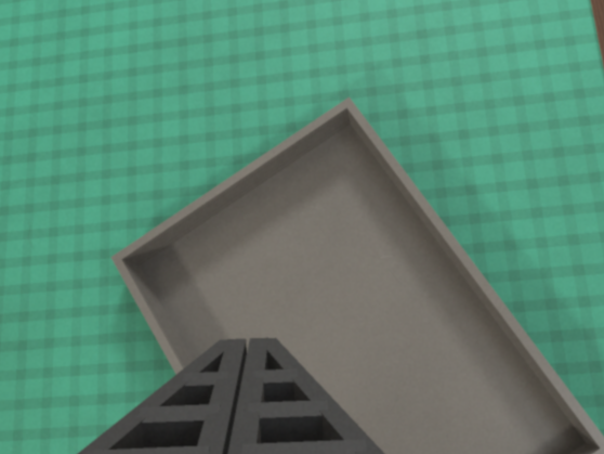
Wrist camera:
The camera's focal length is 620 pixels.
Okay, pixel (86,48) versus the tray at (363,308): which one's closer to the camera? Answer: tray at (363,308)
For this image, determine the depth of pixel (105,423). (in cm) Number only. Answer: 36.1
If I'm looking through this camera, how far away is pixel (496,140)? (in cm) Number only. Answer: 36.1
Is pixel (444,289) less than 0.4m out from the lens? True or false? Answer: True.
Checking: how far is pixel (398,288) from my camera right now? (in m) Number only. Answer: 0.348
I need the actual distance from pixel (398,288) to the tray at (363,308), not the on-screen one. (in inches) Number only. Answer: 0.9
